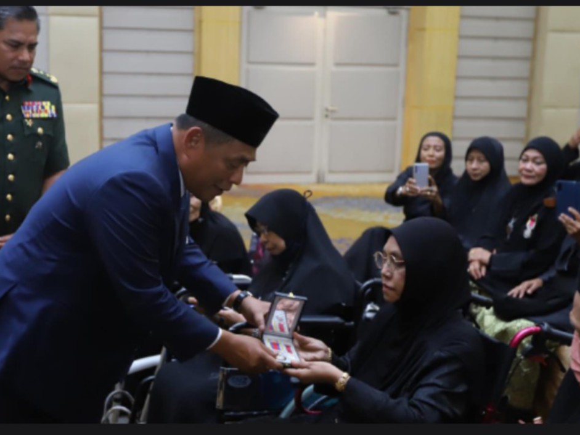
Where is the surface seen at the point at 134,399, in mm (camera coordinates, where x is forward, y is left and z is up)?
(3355, 640, -747)

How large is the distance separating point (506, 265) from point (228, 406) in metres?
2.22

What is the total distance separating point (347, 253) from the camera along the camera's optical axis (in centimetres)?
455

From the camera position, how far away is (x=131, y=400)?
3477mm

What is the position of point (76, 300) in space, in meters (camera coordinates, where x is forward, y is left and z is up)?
(2.11, 0.55, -0.22)

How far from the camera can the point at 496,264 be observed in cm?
460

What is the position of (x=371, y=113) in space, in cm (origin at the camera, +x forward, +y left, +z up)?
(1075, -107, 136)

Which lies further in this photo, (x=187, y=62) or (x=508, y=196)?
(x=187, y=62)

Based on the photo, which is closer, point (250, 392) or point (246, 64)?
point (250, 392)

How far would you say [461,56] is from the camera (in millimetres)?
10728

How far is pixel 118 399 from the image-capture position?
3.44 m

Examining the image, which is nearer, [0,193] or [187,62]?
[0,193]

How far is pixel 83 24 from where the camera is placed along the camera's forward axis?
9.07 meters

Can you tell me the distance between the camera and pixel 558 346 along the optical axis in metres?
3.60

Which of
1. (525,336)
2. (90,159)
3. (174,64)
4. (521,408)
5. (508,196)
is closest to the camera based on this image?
(90,159)

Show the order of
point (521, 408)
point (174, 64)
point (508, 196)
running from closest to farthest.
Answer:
point (521, 408) < point (508, 196) < point (174, 64)

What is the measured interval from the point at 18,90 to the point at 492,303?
7.03 feet

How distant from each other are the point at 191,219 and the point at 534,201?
202 cm

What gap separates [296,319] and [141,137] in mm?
819

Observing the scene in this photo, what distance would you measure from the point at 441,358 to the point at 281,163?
26.6ft

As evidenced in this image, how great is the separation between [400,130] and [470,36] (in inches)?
59.2

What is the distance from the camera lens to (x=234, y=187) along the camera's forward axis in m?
9.95

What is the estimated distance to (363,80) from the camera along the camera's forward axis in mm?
10596
